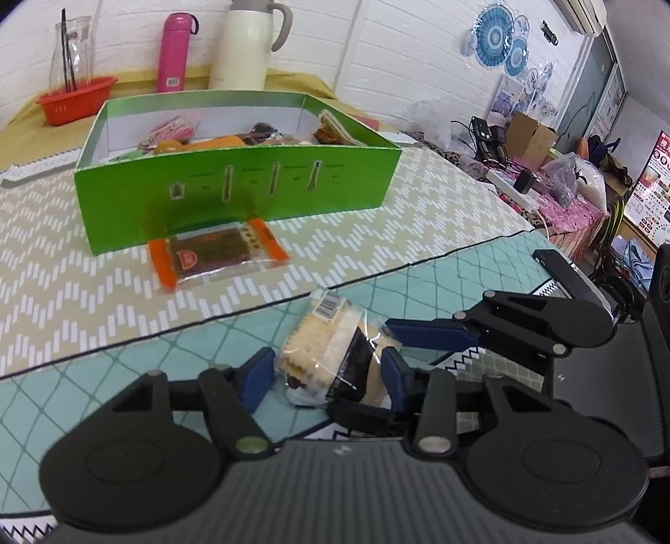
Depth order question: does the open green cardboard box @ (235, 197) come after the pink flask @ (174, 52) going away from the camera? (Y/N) N.
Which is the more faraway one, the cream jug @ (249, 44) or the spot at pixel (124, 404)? The cream jug @ (249, 44).
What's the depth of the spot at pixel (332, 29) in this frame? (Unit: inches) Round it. 25 inches.
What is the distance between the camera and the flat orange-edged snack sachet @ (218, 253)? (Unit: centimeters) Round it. 20 centimeters.
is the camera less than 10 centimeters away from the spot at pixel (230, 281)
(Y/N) N.
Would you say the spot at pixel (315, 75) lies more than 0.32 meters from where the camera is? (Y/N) Y.
